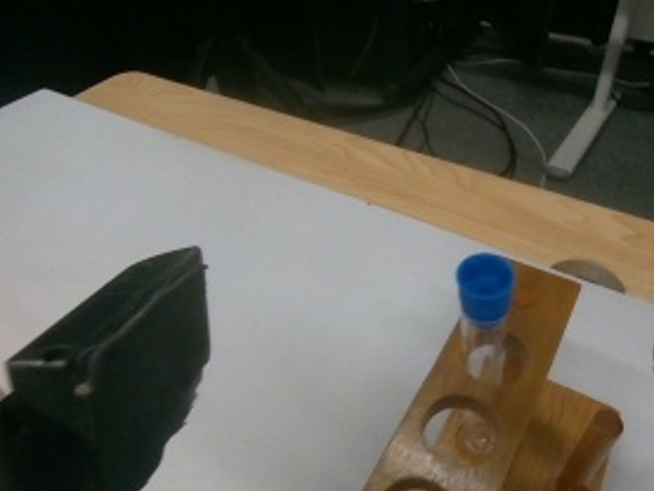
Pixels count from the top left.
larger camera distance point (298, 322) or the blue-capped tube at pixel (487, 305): point (298, 322)
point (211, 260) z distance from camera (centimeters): 34
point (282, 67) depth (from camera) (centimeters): 160
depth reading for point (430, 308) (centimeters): 29
